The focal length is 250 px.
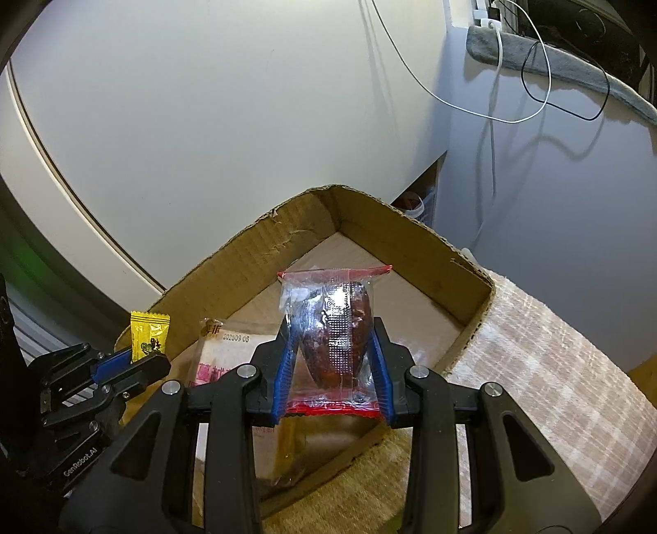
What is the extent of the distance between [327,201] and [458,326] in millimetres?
154

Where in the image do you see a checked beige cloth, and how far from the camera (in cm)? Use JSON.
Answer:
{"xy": [534, 349], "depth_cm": 14.2}

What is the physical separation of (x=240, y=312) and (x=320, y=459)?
0.476 feet

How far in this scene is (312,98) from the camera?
0.761 ft

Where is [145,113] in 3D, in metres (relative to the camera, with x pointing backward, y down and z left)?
(-0.128, -0.109, 0.139)

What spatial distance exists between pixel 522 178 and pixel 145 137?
0.655m

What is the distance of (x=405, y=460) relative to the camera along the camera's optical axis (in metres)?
0.124

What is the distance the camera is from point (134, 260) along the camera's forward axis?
177 mm

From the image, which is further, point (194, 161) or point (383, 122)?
point (383, 122)

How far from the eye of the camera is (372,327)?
0.351 feet

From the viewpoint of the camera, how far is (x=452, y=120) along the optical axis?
0.476 meters

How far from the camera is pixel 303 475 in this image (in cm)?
12.6

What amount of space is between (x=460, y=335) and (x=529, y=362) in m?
0.071

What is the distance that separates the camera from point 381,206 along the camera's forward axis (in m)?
0.183

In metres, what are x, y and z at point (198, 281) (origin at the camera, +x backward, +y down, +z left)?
(-0.187, 0.018, 0.107)

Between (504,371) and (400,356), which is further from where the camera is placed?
(504,371)

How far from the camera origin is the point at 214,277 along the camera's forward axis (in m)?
0.195

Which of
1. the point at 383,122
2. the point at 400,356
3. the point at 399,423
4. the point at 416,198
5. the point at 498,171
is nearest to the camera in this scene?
the point at 399,423
